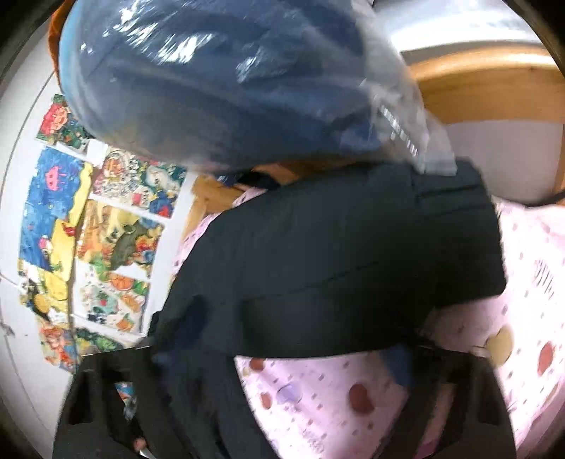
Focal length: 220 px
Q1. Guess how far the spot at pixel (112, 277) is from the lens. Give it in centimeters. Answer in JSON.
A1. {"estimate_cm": 66}

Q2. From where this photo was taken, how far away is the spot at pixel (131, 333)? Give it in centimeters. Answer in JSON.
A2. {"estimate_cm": 72}

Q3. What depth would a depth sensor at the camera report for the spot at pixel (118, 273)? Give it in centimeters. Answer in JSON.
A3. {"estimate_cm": 67}

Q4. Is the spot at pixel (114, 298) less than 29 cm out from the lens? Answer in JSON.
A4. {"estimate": false}

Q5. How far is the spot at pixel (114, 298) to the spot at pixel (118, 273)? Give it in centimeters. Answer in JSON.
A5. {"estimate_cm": 12}

